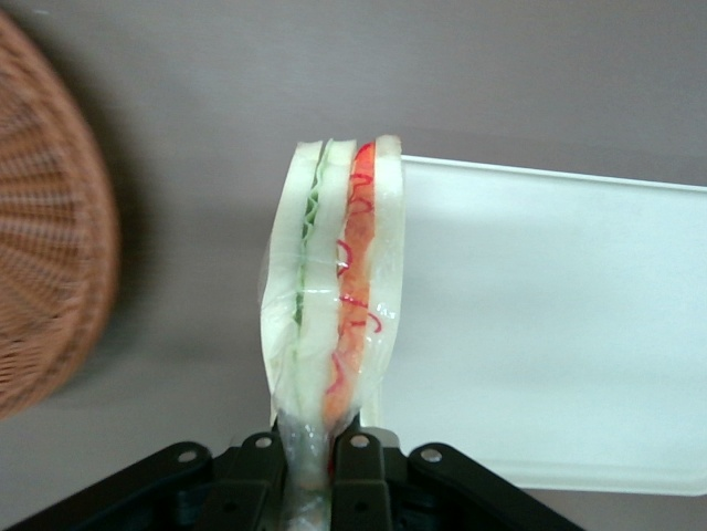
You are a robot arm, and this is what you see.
Prompt: Is the surface at (304, 314) at a shallower depth than the surface at (482, 345)?
Response: yes

Prompt: Is the surface at (307, 451) at a shallower depth than the surface at (242, 420)?
Response: yes

Prompt: Is the surface at (552, 118) at a shallower depth than the surface at (228, 392)?
Response: yes

Prompt: does the surface at (91, 247) sit further than 10 cm away from the lens
Response: yes

Prompt: Kindly provide the distance between the surface at (91, 247) and the surface at (228, 392).
Response: about 15.5 cm

Prompt: Estimate the distance that separates the surface at (242, 420) and the surface at (304, 314).
Response: about 24.4 cm

